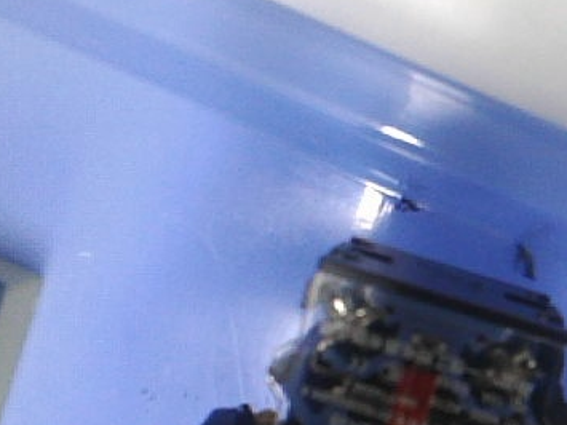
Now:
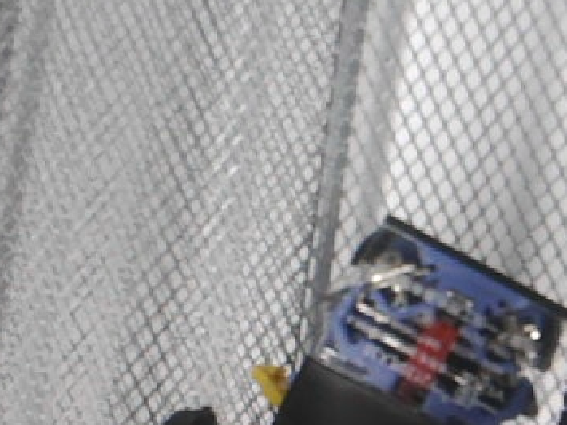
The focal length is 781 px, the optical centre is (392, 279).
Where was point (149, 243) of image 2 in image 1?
out of view
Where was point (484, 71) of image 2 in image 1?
out of view
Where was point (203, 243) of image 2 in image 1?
out of view
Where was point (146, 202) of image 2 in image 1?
out of view
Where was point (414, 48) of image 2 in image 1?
out of view
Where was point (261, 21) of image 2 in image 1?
out of view
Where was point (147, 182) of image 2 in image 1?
out of view
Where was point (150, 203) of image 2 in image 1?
out of view
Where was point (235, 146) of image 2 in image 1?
out of view
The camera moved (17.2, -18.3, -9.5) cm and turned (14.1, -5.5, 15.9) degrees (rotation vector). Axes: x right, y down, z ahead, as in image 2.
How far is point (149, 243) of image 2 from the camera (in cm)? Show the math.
Same point in image 1: out of view, so can't triangulate
Depth by eye ≈ 25.4 cm
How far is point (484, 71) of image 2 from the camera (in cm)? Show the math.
Same point in image 1: out of view, so can't triangulate
Depth by eye ≈ 24.4 cm
